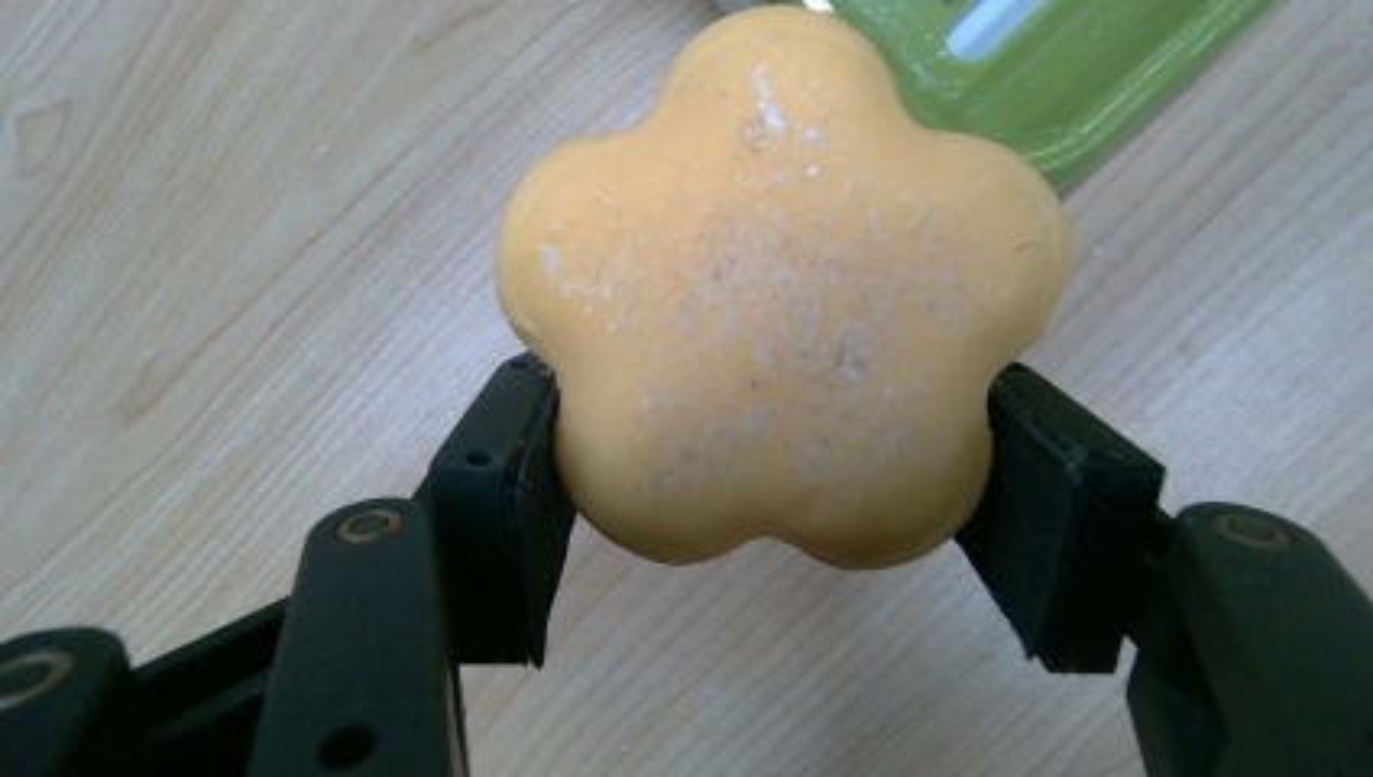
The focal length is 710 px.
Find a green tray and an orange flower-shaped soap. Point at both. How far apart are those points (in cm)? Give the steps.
Green tray: pixel (1060, 72), depth: about 13.7 cm
Orange flower-shaped soap: pixel (785, 267), depth: about 7.6 cm
Offset in the image plane: about 7.9 cm
Depth offset = 13.7 - 7.6 = 6.1 cm
Distance = sqrt(offset in the image plane^2 + depth offset^2) = sqrt(7.9^2 + 6.1^2) = 10.0 cm
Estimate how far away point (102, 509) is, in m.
0.175
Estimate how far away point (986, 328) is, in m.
0.078
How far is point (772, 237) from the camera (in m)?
0.075
